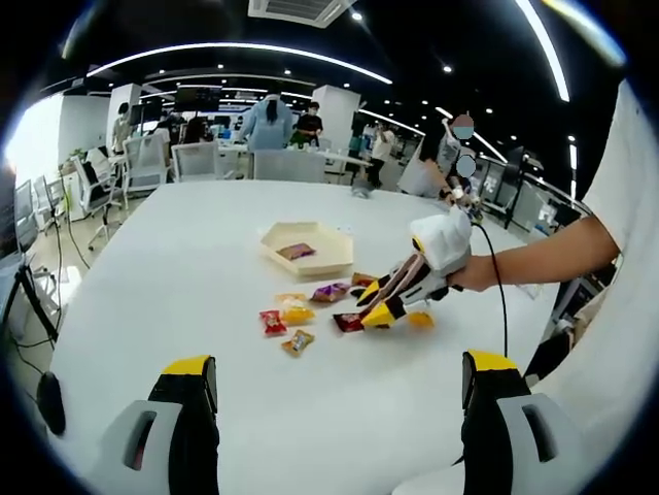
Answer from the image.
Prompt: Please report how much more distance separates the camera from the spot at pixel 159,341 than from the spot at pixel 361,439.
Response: 3.1 cm

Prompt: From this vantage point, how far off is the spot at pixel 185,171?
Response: 134.0 cm

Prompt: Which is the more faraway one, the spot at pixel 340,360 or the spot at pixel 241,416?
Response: the spot at pixel 340,360

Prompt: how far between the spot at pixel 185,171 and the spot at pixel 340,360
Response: 178.6 cm

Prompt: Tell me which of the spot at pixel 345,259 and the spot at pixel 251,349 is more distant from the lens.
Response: the spot at pixel 345,259

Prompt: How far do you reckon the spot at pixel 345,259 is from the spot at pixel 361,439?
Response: 39.8 cm

